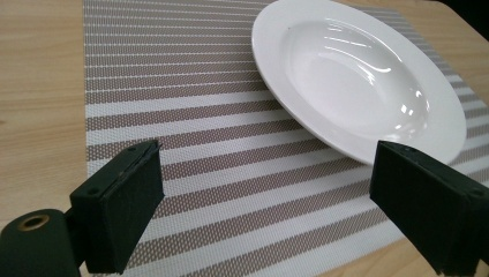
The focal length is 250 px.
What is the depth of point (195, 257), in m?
0.141
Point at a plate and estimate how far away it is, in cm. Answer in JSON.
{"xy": [356, 83], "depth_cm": 26.1}
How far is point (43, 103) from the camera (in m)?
0.163
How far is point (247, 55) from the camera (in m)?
0.249
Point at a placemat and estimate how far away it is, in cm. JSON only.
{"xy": [266, 212], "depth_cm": 16.7}
